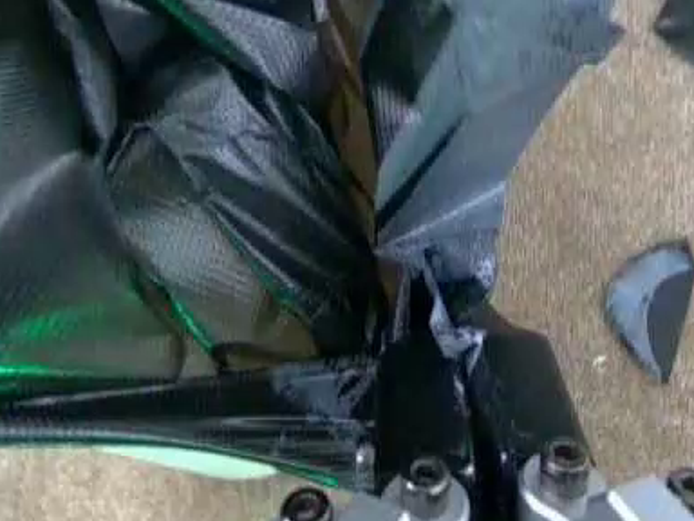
The surface at x=147, y=483 and the surface at x=678, y=451: which is further from the camera?
1. the surface at x=147, y=483 2. the surface at x=678, y=451
Answer: 1. the surface at x=147, y=483
How far does the surface at x=615, y=237 lie from the point of view of this shot?
1. 13.8 in 2. 24.6 in
Answer: 1. 13.8 in
how far away is the surface at x=613, y=245 from the camera in this shot
1. 6.6 in 2. 13.8 in 3. 28.8 in
Answer: 2. 13.8 in
